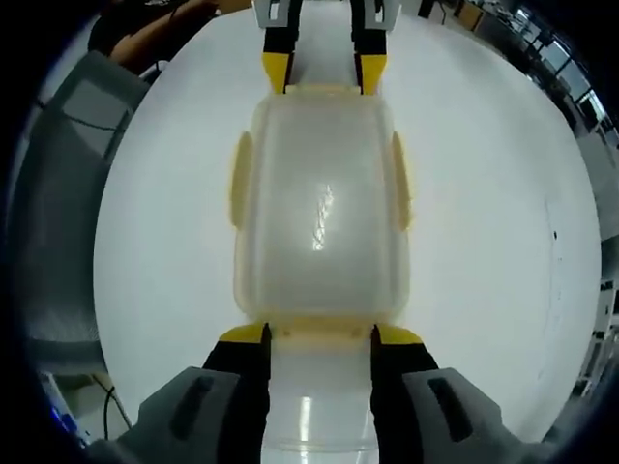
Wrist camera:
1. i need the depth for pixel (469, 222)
131mm
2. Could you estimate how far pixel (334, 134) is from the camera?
136mm
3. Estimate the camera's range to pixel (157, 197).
137mm
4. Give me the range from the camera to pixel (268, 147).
135mm
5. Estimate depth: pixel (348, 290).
121mm
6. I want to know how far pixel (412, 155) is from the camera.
139mm
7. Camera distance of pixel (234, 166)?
136mm
